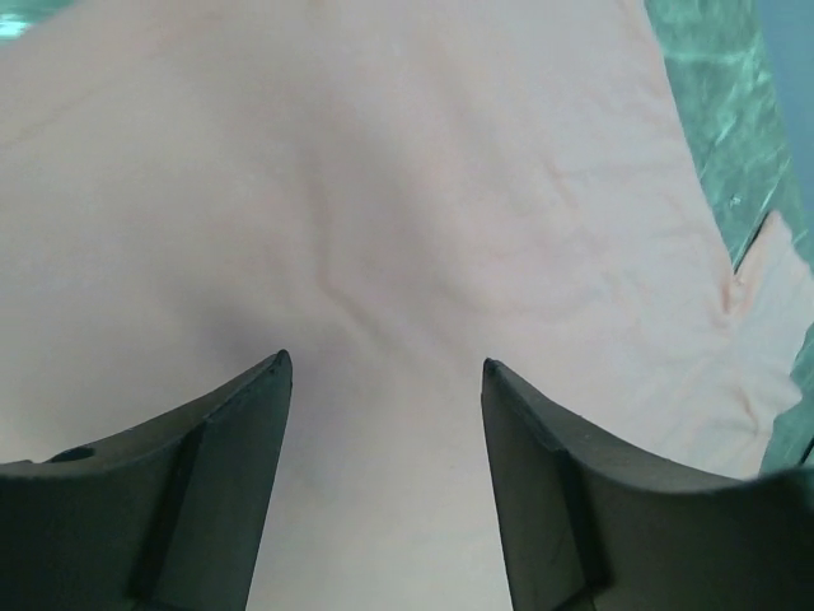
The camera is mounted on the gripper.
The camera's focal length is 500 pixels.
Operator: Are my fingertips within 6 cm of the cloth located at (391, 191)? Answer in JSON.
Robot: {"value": false}
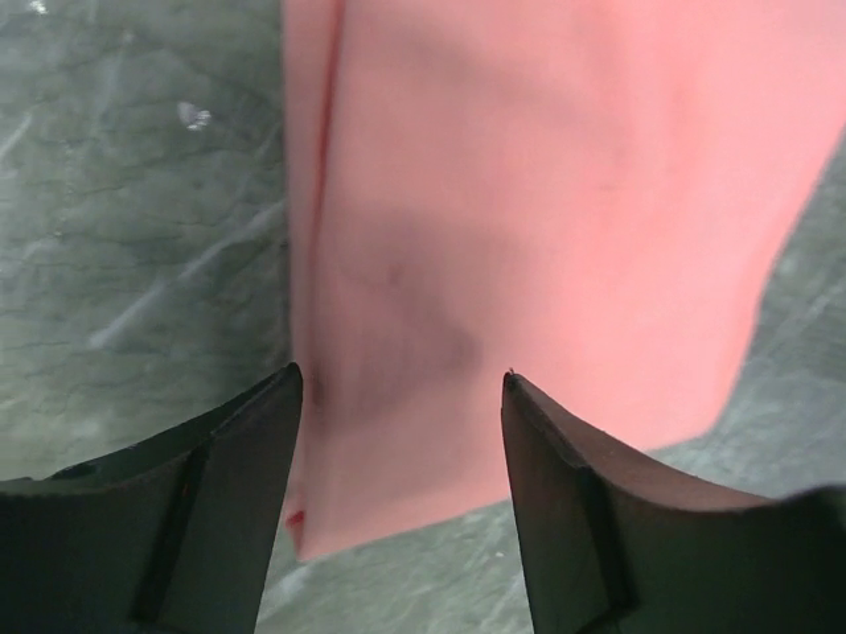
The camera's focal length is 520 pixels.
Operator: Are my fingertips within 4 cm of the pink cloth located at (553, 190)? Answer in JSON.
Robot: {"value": false}
